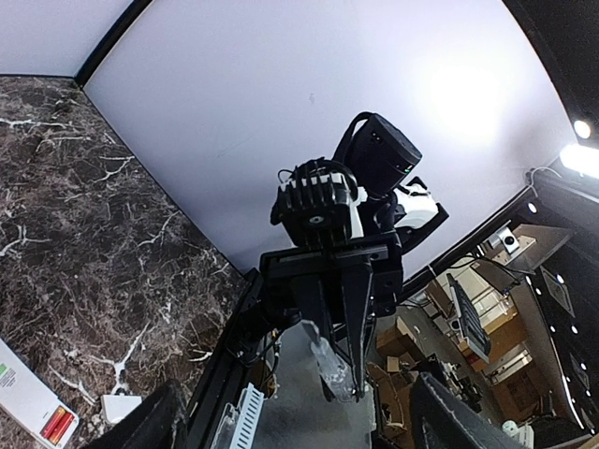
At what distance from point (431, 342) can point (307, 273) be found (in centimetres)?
458.1

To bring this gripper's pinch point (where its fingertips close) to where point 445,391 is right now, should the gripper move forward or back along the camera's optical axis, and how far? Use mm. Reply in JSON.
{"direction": "back", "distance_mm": 18}

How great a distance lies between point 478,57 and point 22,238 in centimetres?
93.8

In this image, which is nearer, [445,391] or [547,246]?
[445,391]

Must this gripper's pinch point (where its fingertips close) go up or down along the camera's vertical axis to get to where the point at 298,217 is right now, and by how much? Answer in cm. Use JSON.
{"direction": "up", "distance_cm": 5.8}

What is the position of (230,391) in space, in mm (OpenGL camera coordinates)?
(-102, -277, -481)

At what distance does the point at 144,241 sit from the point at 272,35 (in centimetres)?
52.5

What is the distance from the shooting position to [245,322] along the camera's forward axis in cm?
60.8

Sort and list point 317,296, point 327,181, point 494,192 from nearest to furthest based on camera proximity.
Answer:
point 327,181
point 317,296
point 494,192

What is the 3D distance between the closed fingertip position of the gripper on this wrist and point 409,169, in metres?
0.211

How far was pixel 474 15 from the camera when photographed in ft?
1.824

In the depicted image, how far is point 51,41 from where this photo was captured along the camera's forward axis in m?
0.504

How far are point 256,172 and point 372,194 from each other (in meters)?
0.519

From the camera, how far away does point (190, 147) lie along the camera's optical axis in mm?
751

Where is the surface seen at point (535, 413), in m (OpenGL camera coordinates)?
(2.061, -1.589, -1.831)

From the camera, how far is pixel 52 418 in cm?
22.4

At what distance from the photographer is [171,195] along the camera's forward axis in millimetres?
792

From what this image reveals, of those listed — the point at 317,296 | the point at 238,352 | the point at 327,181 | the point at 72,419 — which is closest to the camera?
the point at 327,181

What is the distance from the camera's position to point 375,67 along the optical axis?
639 millimetres

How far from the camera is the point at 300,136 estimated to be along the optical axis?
0.711 meters

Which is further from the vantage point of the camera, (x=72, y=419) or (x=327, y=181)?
(x=72, y=419)

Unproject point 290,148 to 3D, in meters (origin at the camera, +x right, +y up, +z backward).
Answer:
(-0.002, 0.177, -0.722)

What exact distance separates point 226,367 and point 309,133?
1.694 feet

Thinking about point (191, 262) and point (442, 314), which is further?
point (442, 314)

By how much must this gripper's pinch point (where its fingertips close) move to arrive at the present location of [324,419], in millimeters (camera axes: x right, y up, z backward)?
(69, -373, -525)

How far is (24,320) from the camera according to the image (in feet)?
0.906

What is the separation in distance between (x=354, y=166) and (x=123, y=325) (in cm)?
37.7
